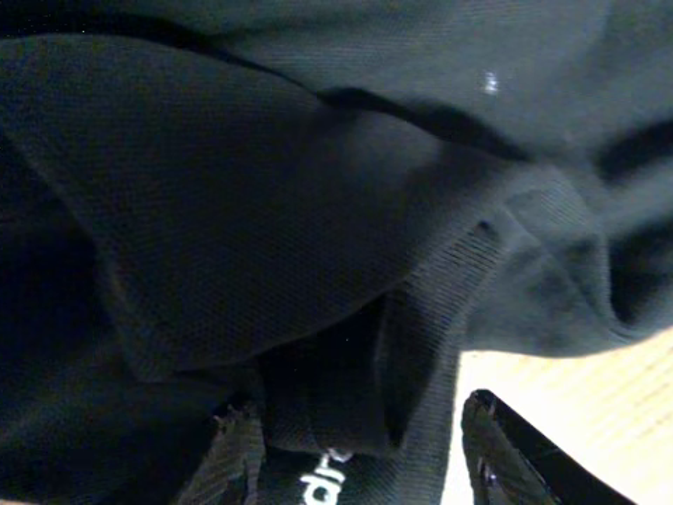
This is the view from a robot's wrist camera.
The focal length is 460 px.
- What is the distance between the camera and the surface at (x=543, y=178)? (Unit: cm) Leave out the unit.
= 10.4
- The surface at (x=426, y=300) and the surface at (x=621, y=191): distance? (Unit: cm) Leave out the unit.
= 6.4
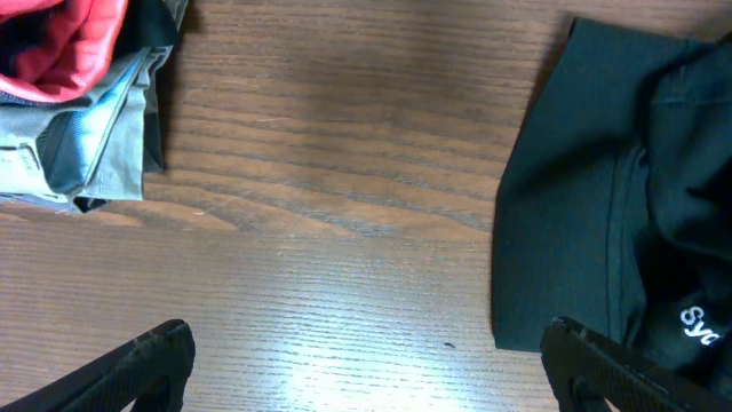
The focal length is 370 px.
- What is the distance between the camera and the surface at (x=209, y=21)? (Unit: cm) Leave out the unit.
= 23.1
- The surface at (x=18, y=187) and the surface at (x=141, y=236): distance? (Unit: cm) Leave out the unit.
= 7.4
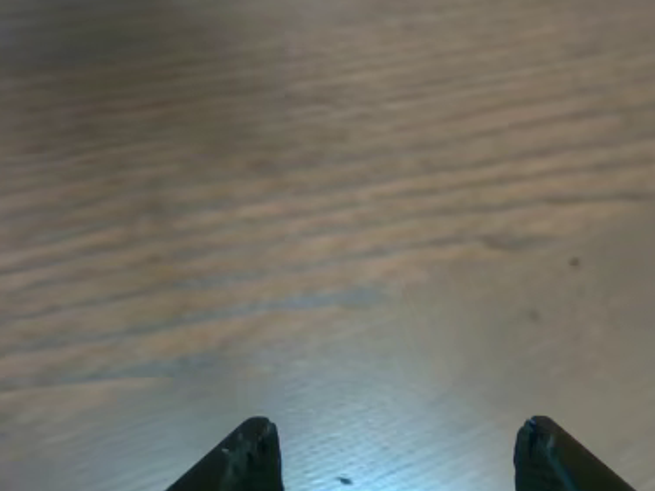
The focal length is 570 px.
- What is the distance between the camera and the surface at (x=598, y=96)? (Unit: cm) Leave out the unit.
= 30.5
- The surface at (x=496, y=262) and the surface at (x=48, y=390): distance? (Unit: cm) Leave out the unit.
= 21.0
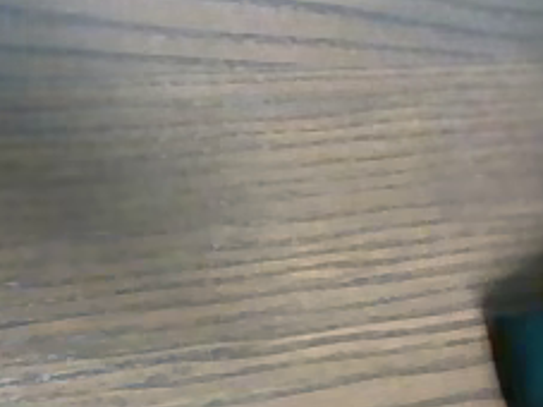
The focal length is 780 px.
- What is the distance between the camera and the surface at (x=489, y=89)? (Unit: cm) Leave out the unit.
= 32.7
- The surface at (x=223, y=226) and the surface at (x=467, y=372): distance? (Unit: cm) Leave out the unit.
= 10.3
